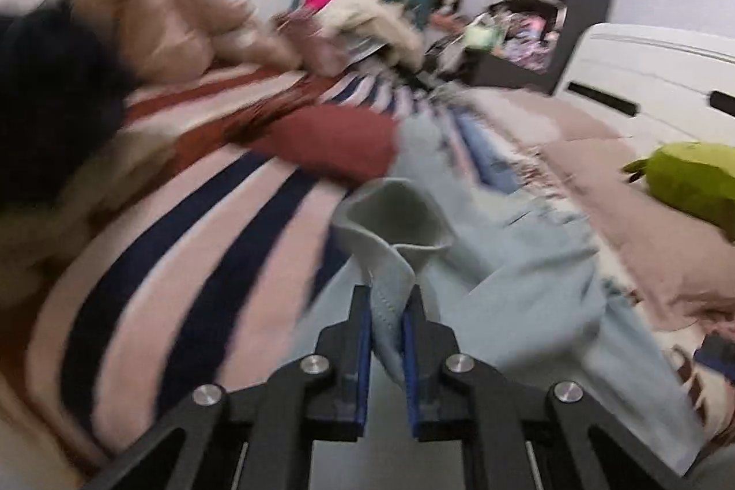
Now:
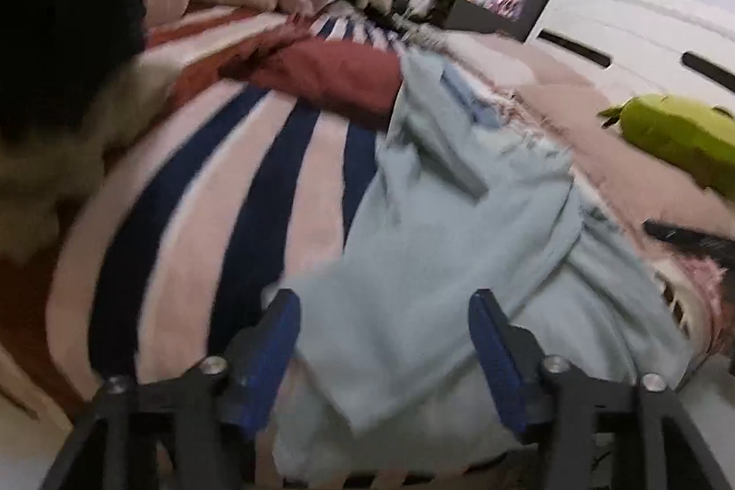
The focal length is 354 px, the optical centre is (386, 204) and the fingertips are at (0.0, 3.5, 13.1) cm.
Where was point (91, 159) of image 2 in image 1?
[71, 226]
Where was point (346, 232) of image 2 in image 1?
[300, 318]
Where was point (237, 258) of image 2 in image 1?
[186, 337]
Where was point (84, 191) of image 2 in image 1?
[66, 253]
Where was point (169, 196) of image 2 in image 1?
[139, 269]
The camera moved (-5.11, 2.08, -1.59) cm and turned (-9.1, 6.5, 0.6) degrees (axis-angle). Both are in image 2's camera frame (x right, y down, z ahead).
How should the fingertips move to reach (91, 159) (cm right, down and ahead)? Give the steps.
Same point in image 1: (71, 226)
Lens distortion: too large to triangulate
Estimated depth ≈ 15.8 cm
Right of the camera ≈ -17.9 cm
Down from the camera ≈ -2.7 cm
Offset = (right, down, depth) - fingertips = (-17.9, -2.7, 15.8) - (0.0, 3.5, 13.1) = (-17.9, -6.2, 2.7) cm
If I closed now, would that point be between the fingertips? no
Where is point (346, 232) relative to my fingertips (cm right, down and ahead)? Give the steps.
Same point in image 1: (300, 318)
Lens distortion: small
Corrected for the turn = (300, 318) rotated by (9.1, -6.5, -0.6) degrees = (261, 262)
Shift in x = 261 - 346 = -85 px
Pixels from centre = 261 - 386 = -125 px
Depth = (focal length * move right - pixels from centre * move ahead) / shift = (354 * (-5.11) - (-125) * (-1.59)) / (-85) = (-1808.94 - 198.75) / (-85) = -2007.69 / (-85) = 23.6 cm
Right of the camera = (x - centre x) * depth / focal length = (346 - 386) * 23.6 / 354 = -2.7 cm
Down from the camera = (y - centre y) * depth / focal length = (232 - 204) * 23.6 / 354 = 1.9 cm
Offset = (right, down, depth) - fingertips = (-2.7, 1.9, 23.6) - (0.0, 3.5, 13.1) = (-2.7, -1.6, 10.5) cm
If I closed now, would that point be between the fingertips? no
